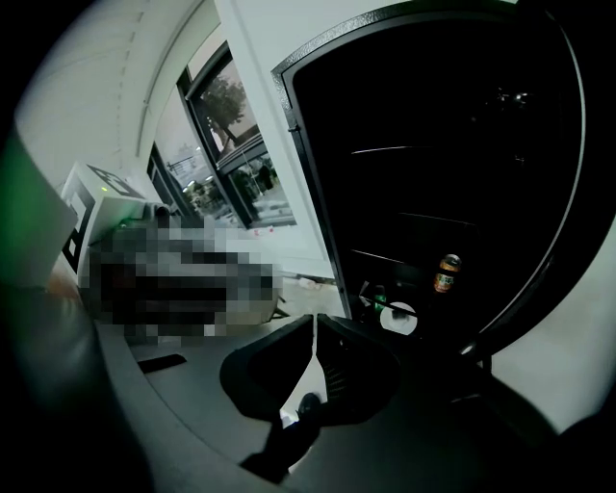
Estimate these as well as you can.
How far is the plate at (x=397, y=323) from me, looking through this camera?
roughly 48.8 cm

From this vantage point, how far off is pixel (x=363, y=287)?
roughly 45.2 cm

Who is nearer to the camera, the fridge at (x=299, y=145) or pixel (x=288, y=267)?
the fridge at (x=299, y=145)

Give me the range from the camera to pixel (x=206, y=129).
roughly 91.7 cm

